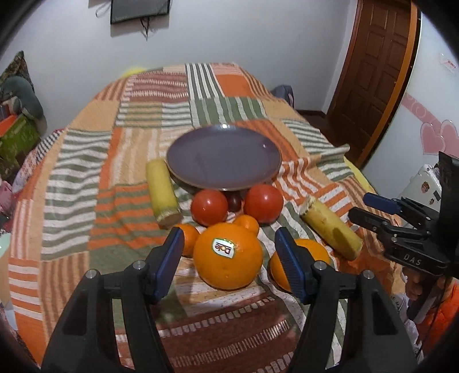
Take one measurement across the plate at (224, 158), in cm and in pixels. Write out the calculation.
Physical size ≈ 19.4 cm
Opposite edges: (166, 151), (280, 163)
Size in the image = √((280 − 166)² + (163 − 151)²) = 115 px
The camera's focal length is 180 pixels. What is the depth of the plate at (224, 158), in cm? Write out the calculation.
Depth = focal length × physical size / size in the image = 180 × 19.4 / 115 = 30.4 cm
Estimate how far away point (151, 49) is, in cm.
86.4
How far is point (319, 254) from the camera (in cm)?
14.8
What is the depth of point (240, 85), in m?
0.540
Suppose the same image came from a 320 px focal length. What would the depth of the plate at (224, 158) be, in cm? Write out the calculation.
Depth = focal length × physical size / size in the image = 320 × 19.4 / 115 = 54.0 cm
